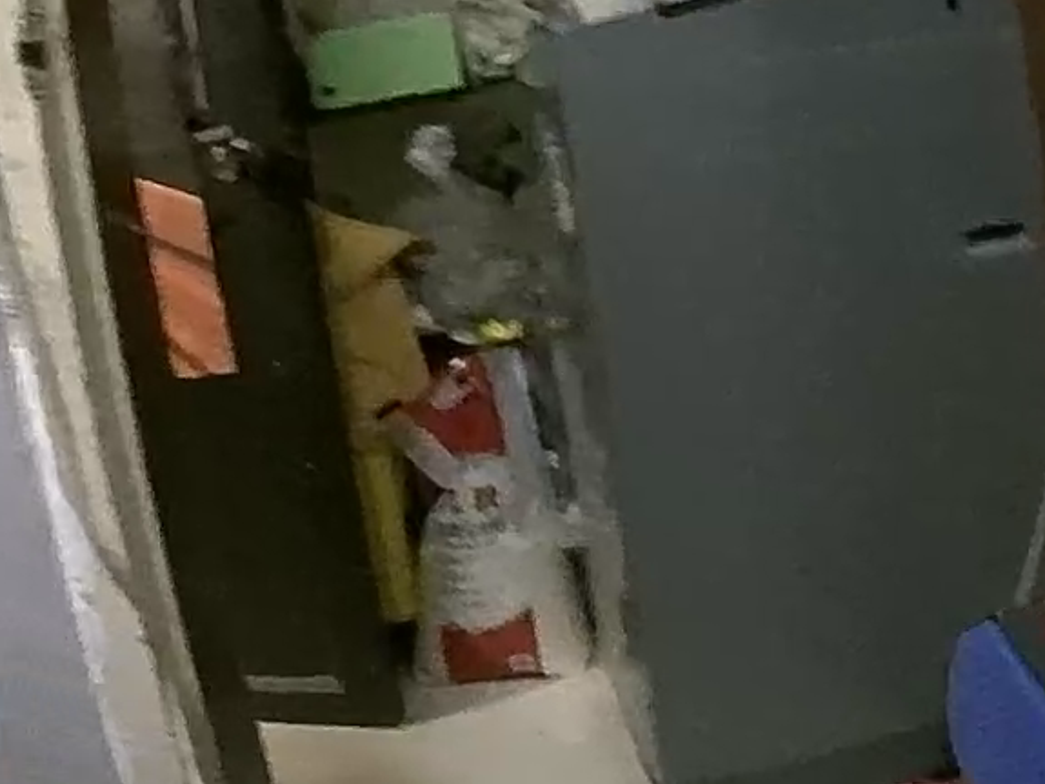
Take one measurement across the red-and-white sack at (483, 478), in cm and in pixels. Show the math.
True span ≈ 47.7 cm
Opposite edges: (471, 356), (505, 678)
Apparent span = √((505 - 471)² + (678 - 356)²) = 324 px
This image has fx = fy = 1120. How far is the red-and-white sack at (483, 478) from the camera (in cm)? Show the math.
Distance from the camera = focal length · true span / apparent span = 1120 · 47.7 / 324 = 164.9 cm
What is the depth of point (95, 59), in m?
0.74
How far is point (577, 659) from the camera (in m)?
1.59
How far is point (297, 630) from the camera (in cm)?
153.4
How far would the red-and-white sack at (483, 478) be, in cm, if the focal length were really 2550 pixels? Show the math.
Distance from the camera = focal length · true span / apparent span = 2550 · 47.7 / 324 = 375.4 cm
